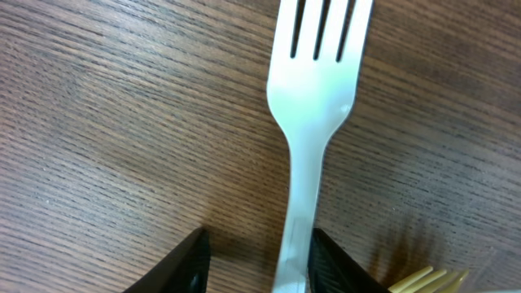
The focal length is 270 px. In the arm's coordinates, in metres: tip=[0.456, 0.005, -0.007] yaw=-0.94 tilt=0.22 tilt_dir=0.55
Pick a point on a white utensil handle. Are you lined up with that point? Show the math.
White utensil handle: at (306, 155)
Where the gripper would land: (258, 235)
Offset right in the picture ≈ 0.017 m
Offset up in the picture ≈ 0.031 m
Picture right, in the arm's axes = (cos(yaw), sin(yaw)) = (cos(-0.94), sin(-0.94)) = (0.590, -0.808)
Picture up, in the arm's axes = (-sin(yaw), cos(yaw)) = (0.808, 0.590)
Move = offset right * picture right + offset up * picture up = 0.017 * (0.590, -0.808) + 0.031 * (0.808, 0.590) = (0.035, 0.005) m
Goal = tip + move = (0.456, 0.005) + (0.035, 0.005) = (0.491, 0.010) m
Distance to move = sqrt(0.035^2 + 0.005^2) = 0.035 m
Lined up (within 0.02 m)? 0.035 >= 0.02, so no
